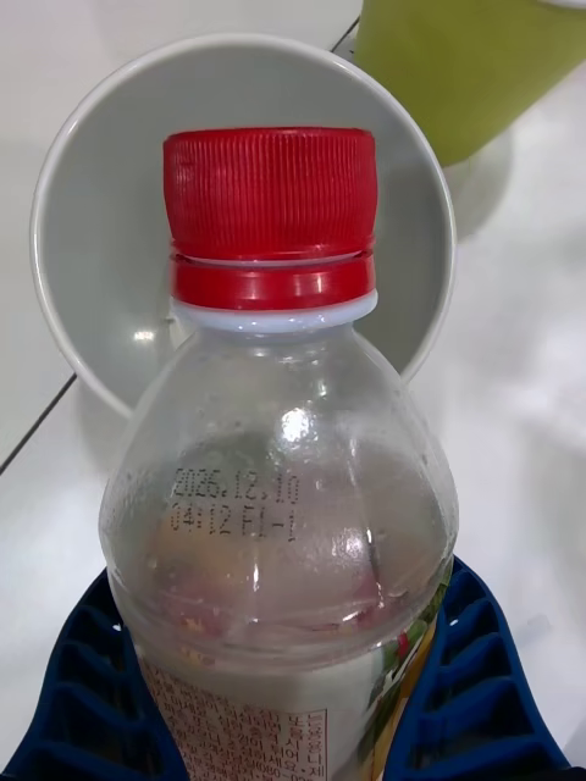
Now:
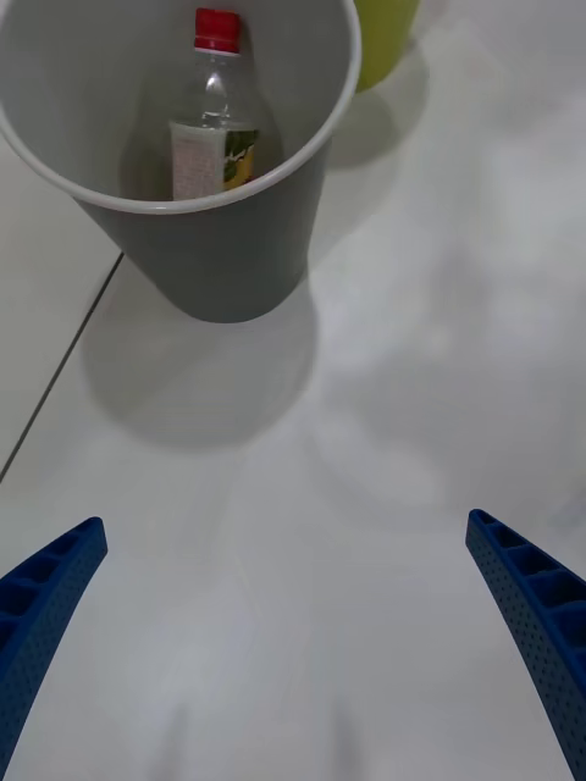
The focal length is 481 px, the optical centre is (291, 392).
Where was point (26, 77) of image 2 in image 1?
[72, 205]
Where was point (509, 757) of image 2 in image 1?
out of view
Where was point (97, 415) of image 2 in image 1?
[83, 460]
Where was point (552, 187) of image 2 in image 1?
out of view
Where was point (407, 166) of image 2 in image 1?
[455, 266]
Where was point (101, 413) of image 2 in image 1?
[88, 458]
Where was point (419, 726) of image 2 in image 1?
out of view
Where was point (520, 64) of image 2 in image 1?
out of view
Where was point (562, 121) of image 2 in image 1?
out of view
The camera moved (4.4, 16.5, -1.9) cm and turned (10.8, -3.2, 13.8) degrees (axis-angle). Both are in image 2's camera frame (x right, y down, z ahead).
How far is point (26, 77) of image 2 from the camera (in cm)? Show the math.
Same point in image 1: (72, 205)
Lens distortion: small
Corrected for the turn = (72, 205) rotated by (-10.8, 3.2, -13.8) degrees = (87, 355)
Disparity in y = 355 - 77 = 278 px
Pixels from centre = 355 - 392 = -37 px
Depth = (focal length * move down - pixels from centre * move ahead) / disparity = (481 * 16.5 - (-37) * (-1.9)) / 278 = (7936.5 - 70.3) / 278 = 7866.2 / 278 = 28.3 cm
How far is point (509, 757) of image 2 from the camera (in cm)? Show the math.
Same point in image 1: out of view, so can't triangulate
Estimated depth: about 38.6 cm
